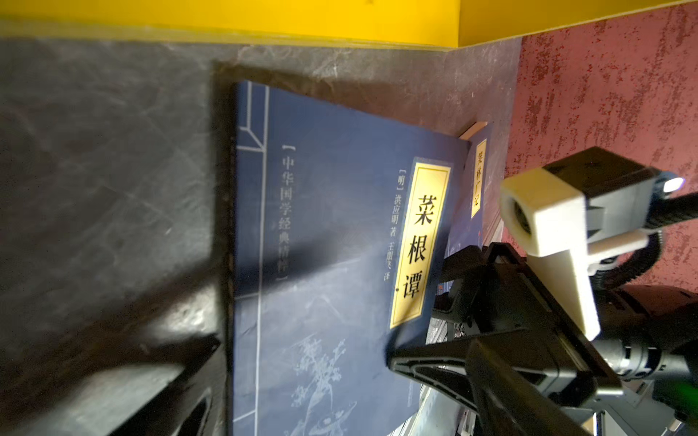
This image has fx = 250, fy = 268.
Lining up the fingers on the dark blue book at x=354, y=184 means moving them 0.5 cm right and 5.1 cm up.
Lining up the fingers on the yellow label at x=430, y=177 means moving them 4.9 cm right and 4.4 cm up.
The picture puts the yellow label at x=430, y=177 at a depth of 13.9 cm.
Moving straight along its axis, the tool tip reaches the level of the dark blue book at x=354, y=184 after 4.1 cm.
